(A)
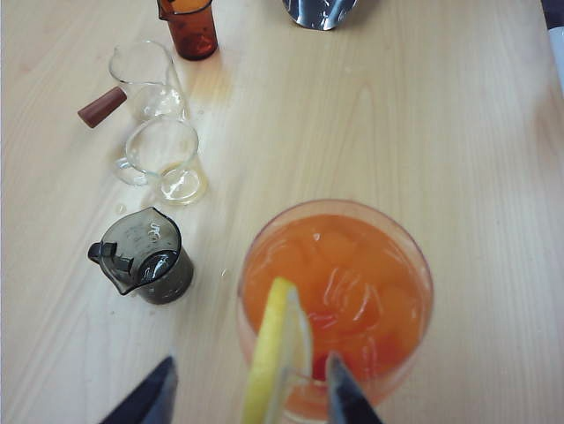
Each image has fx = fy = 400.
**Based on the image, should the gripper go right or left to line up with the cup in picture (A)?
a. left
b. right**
a.

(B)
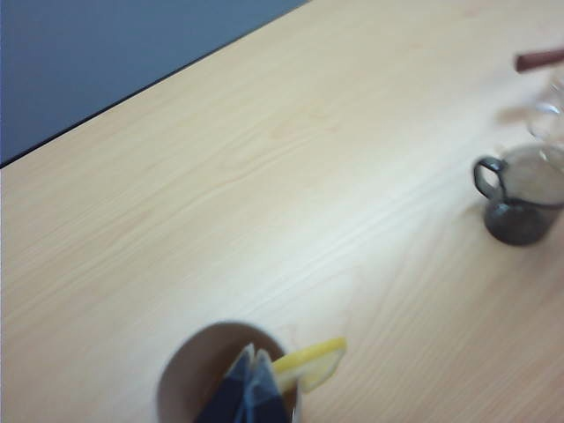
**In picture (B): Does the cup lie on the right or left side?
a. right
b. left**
a.

